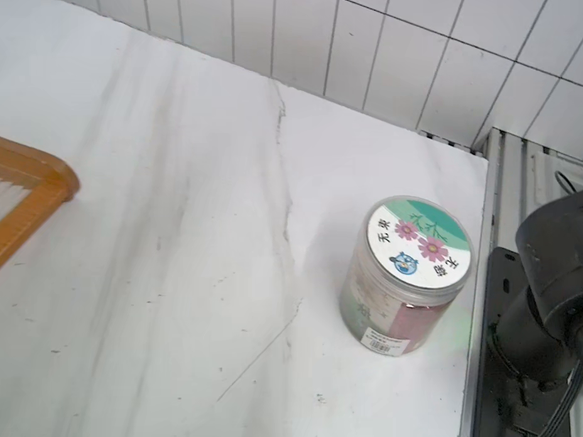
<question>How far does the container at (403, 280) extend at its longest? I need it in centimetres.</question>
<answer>11.2</answer>
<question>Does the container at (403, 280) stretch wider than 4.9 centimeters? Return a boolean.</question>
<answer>true</answer>
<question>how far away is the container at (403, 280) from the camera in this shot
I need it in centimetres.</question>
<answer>26.6</answer>
